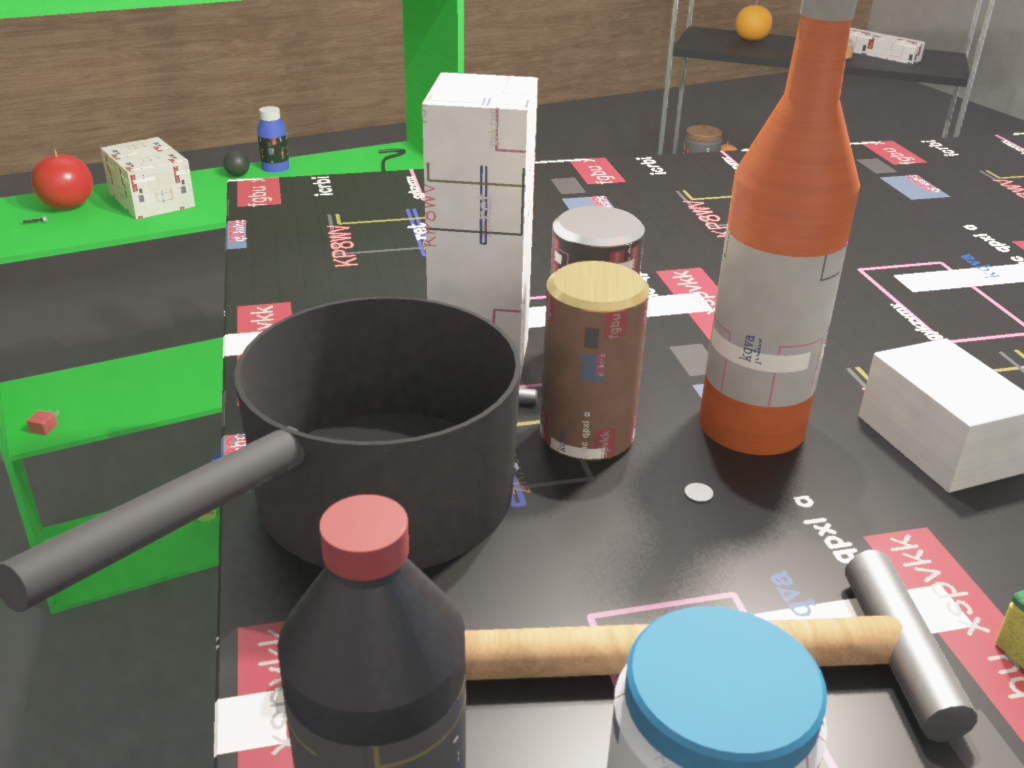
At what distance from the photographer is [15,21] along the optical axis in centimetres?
300.6

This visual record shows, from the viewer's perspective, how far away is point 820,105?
58.7 cm

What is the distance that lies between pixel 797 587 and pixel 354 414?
0.321 meters

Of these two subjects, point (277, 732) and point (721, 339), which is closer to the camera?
point (277, 732)

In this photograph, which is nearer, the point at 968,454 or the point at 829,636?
the point at 829,636

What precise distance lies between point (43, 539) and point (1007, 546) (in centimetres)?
157.6

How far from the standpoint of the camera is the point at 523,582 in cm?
58.5

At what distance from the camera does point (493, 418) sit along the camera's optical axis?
0.570 metres

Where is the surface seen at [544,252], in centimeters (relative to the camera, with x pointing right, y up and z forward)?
(3.1, 12.6, 96.5)

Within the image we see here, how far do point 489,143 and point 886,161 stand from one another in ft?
2.346

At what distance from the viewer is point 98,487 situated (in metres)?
1.888

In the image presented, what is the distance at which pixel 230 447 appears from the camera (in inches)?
27.14

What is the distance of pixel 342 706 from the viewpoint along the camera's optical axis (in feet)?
1.142

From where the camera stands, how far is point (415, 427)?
0.707 m

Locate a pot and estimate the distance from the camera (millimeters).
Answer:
(335, 395), 701 millimeters

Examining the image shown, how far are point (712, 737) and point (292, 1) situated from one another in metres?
3.390

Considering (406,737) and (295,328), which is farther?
(295,328)

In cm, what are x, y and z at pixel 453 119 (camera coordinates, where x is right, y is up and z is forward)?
(-3.8, 17.3, 65.9)
